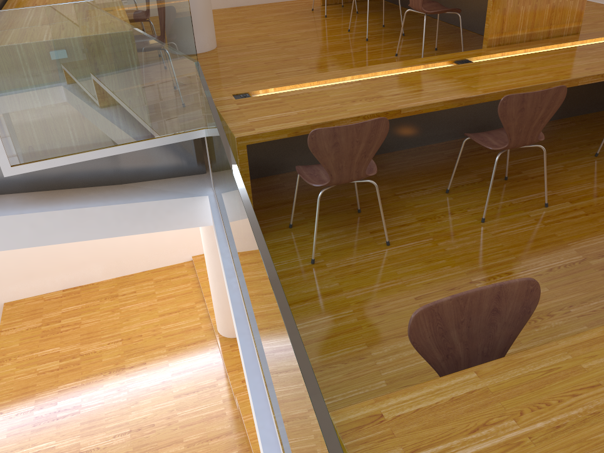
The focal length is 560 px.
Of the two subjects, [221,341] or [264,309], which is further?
[221,341]

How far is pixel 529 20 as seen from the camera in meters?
3.70

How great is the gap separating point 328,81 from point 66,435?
4.52m

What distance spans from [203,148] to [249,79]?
63 cm

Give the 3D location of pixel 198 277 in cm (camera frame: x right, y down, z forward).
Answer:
(-141, 70, 761)

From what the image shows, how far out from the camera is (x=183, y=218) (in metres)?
3.52

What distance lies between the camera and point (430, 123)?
378 cm

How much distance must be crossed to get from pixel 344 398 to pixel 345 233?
1109 mm

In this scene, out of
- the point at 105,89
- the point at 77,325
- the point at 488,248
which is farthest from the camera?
the point at 77,325

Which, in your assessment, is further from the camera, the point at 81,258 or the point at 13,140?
the point at 81,258

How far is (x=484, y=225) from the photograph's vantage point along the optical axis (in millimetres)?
2952

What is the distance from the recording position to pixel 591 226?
9.50 ft

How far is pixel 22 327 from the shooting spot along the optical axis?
7010 millimetres

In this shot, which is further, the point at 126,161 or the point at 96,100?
the point at 126,161

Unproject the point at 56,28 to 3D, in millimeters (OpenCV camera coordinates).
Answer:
(-1219, -984, 2765)

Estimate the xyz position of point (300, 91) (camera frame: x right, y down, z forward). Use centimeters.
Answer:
(-1, -76, 311)

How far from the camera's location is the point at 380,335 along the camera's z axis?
229 cm

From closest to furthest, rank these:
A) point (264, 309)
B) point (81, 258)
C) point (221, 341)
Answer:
point (264, 309) < point (221, 341) < point (81, 258)

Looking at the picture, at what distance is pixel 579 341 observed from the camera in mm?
1368

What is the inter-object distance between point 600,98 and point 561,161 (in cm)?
102

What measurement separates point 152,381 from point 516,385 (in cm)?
549

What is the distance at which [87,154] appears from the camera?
3.11m

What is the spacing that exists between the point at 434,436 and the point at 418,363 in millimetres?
999
